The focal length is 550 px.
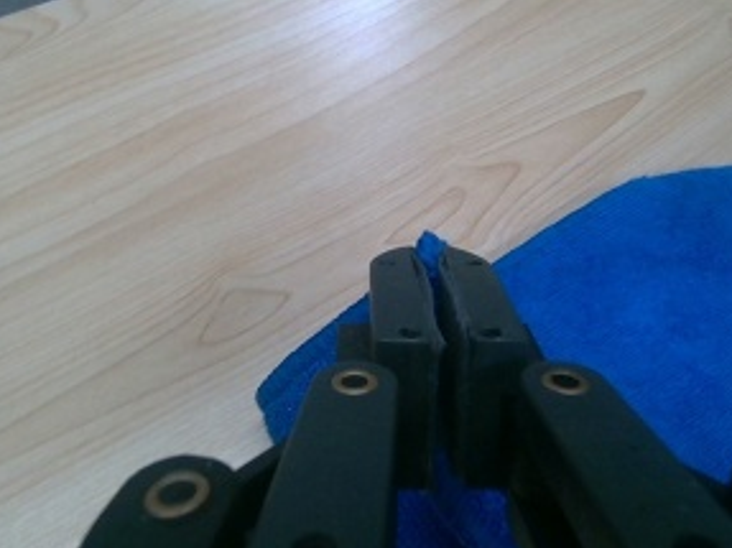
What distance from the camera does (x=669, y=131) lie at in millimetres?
219

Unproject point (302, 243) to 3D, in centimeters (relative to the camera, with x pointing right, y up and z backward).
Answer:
(-2.2, 1.0, -18.8)

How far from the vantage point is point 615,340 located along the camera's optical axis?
17.1cm

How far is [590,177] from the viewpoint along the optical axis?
206 millimetres

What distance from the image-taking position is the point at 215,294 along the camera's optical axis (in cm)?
17.7

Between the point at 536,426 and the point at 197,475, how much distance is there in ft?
0.13

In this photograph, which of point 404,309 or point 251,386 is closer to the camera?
point 404,309

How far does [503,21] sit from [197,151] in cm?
15.0

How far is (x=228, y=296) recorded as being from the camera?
6.96 inches

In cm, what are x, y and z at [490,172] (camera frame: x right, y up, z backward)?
(4.7, 3.8, -20.5)

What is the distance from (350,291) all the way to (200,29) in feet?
0.47

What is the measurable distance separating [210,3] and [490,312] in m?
0.22

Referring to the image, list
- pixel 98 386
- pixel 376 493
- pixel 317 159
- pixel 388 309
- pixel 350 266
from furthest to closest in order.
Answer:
1. pixel 317 159
2. pixel 350 266
3. pixel 98 386
4. pixel 388 309
5. pixel 376 493

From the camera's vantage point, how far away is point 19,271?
0.586 ft

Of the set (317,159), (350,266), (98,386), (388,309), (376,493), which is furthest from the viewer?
(317,159)

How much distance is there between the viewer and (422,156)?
0.681 feet

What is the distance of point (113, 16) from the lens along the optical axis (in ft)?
0.79

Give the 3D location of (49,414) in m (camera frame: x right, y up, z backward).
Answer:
(-0.090, -0.040, -0.157)

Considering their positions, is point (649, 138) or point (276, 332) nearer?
point (276, 332)

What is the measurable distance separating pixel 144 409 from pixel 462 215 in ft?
0.40

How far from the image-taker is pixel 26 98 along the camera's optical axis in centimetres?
21.6

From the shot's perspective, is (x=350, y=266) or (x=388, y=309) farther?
(x=350, y=266)
